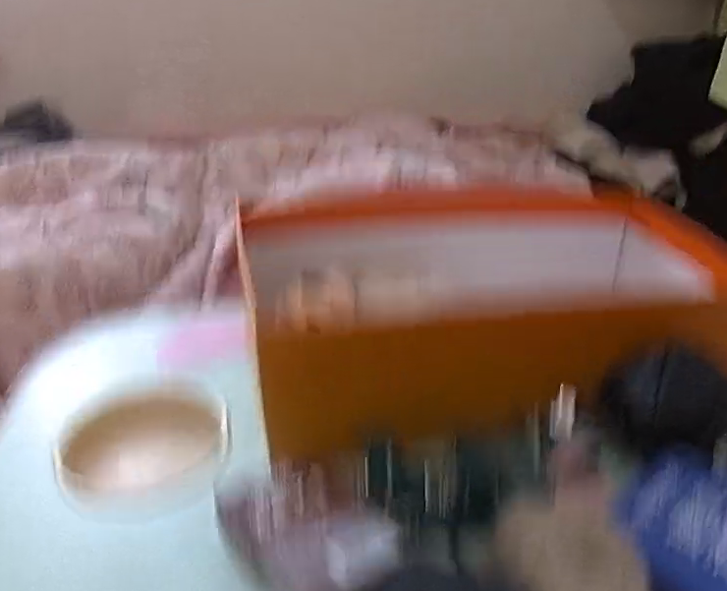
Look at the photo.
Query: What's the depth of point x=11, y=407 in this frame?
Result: The camera is 267 mm from point x=11, y=407.
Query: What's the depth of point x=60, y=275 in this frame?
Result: The camera is 525 mm from point x=60, y=275.
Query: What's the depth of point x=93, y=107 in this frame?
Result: The camera is 1346 mm from point x=93, y=107.
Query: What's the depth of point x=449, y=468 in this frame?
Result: The camera is 197 mm from point x=449, y=468.
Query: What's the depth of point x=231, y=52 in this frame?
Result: The camera is 1335 mm from point x=231, y=52.
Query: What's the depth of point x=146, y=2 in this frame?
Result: The camera is 1255 mm from point x=146, y=2.
